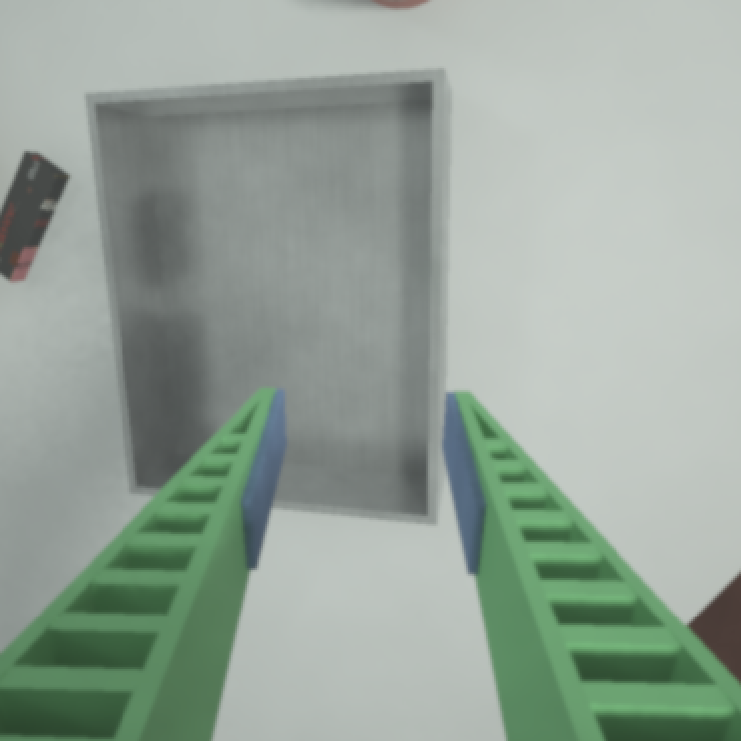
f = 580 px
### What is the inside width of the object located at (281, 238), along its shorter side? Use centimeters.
17 centimetres

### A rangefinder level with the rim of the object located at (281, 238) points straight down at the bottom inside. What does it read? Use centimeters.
5 centimetres

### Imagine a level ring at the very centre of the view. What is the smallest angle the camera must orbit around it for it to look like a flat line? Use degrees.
70°

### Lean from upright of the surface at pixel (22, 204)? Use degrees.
90°

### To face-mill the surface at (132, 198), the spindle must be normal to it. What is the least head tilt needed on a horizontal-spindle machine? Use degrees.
0°

